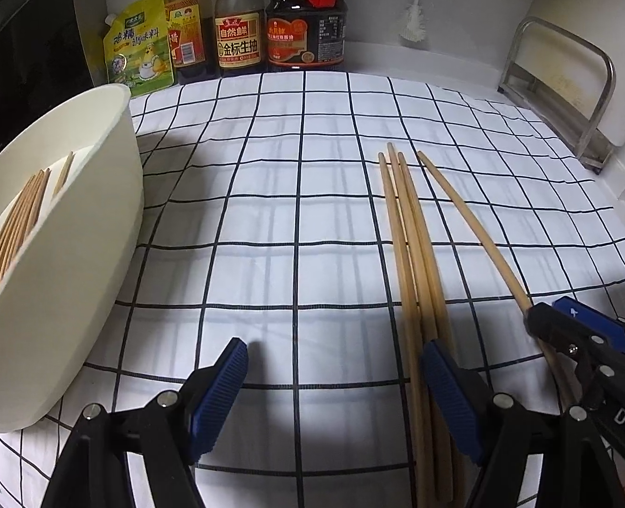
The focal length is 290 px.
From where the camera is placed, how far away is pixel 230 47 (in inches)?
11.23

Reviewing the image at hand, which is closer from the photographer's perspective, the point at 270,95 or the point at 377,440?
the point at 377,440

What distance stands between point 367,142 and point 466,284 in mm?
142

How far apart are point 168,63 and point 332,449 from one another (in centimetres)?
49.8

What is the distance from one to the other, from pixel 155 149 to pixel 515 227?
1.034 ft

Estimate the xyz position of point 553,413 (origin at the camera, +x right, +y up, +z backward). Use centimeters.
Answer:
(12.8, -8.5, -9.3)

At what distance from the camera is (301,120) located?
24.6cm

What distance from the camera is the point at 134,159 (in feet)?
0.472

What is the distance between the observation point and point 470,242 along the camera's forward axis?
0.163 m

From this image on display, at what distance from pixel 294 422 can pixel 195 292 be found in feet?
0.273

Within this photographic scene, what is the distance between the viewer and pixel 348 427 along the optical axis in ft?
0.342

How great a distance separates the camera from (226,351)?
0.335 ft

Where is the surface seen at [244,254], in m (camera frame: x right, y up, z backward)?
(-0.038, 0.000, -0.157)

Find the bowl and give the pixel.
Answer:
(52, 253)

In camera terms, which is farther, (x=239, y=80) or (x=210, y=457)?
(x=239, y=80)

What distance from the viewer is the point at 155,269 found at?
152 millimetres

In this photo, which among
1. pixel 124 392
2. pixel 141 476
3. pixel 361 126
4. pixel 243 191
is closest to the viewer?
pixel 141 476

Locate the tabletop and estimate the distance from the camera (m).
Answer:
[290, 235], 0.166 m

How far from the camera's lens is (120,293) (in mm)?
142
